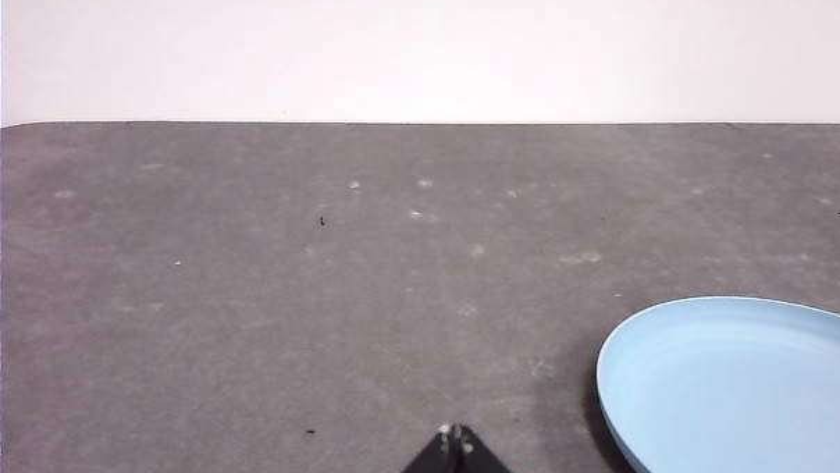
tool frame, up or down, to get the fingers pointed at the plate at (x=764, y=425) Down
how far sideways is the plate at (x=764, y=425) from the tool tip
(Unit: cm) Right by 15.3 cm
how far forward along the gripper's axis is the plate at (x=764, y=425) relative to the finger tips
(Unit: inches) Approximately 6.4 in
